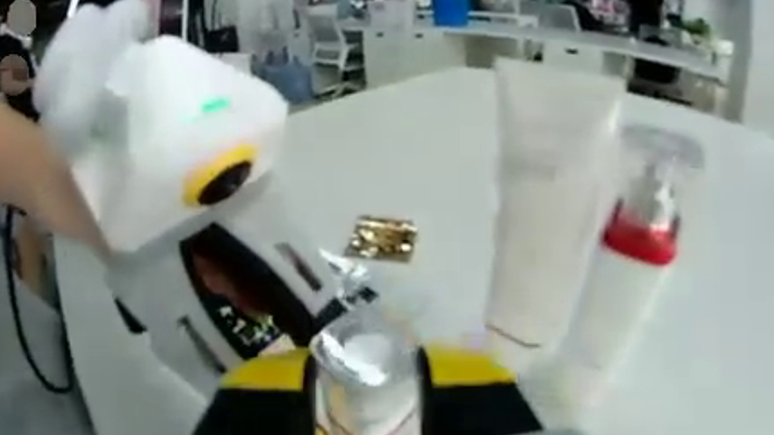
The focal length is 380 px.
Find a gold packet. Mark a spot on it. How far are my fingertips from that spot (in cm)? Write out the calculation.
Where the fingertips would meet: at (400, 335), depth ≈ 12.8 cm
Gold packet: at (379, 237), depth ≈ 37.0 cm
Forward = object depth − fingertip depth = 37.0 − 12.8 = 24.2 cm
Right of the fingertips ≈ -0.1 cm
Down from the fingertips ≈ -0.1 cm
Straight-line distance = √(forward² + right² + down²) = √(24.2² + (-0.1)² + (-0.1)²) = 24.2 cm
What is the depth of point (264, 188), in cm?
16.7
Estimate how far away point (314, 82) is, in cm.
372.9
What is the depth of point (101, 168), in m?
0.093
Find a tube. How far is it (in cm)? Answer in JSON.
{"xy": [556, 112], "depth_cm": 14.6}
